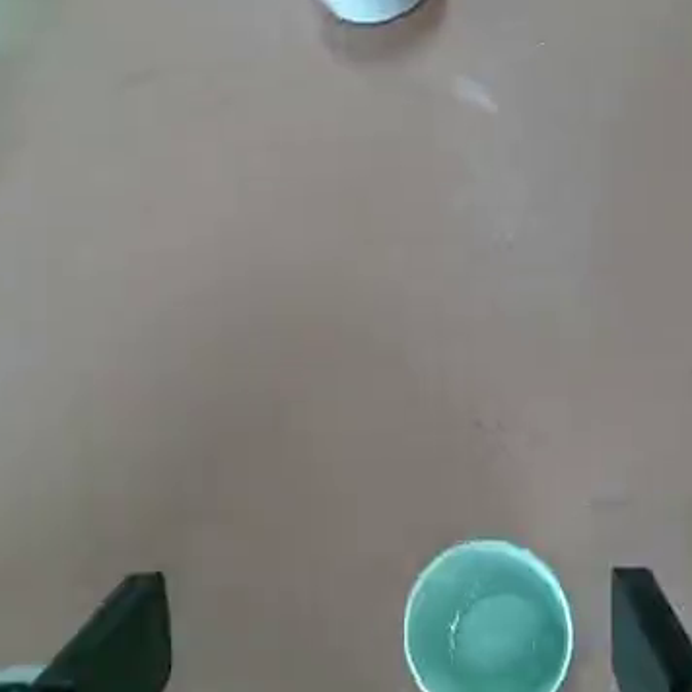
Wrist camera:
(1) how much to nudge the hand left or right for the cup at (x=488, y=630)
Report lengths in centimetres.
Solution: 3.4 centimeters right
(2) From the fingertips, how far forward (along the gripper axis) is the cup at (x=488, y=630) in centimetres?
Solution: 22.3 centimeters
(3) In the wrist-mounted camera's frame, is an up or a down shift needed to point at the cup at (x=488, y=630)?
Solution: down
